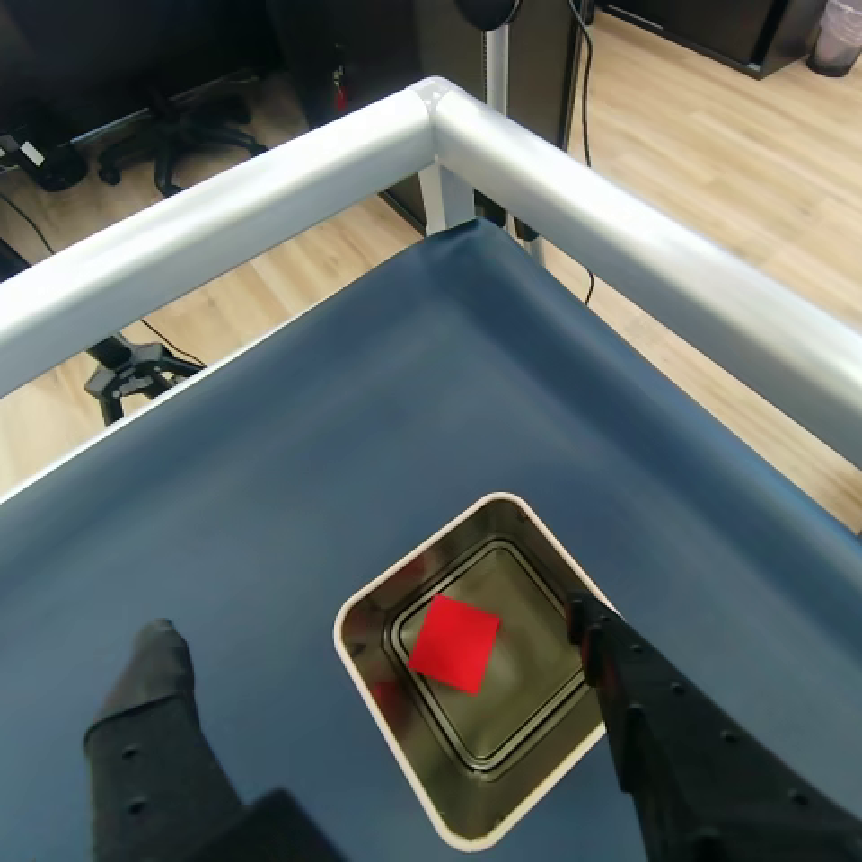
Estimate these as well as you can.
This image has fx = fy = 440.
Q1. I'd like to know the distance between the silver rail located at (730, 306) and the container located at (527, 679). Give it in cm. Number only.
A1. 17.8

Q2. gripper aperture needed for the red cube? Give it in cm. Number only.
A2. 3.1

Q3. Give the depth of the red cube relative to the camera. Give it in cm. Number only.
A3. 19.0

